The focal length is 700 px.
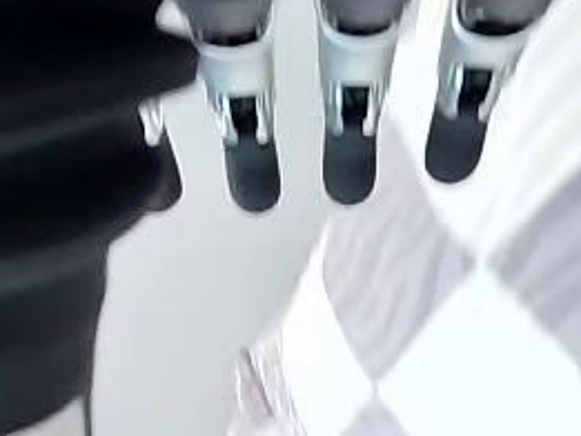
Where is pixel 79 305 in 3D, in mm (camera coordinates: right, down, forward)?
(-22, 9, 74)

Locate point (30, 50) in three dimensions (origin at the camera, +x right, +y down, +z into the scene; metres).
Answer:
(-0.020, -0.012, 0.058)

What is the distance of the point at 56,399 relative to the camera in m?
0.078

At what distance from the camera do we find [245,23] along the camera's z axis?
160 millimetres

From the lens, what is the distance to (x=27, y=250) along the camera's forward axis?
6.4 centimetres

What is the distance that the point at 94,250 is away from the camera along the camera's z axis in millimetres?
70

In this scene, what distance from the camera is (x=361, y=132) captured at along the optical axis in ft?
0.707

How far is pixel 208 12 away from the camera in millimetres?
153

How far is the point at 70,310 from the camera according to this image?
0.073m

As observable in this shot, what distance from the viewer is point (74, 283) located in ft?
0.236

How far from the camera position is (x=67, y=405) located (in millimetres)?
80

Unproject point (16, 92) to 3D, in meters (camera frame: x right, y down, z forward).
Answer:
(-0.021, -0.009, 0.057)
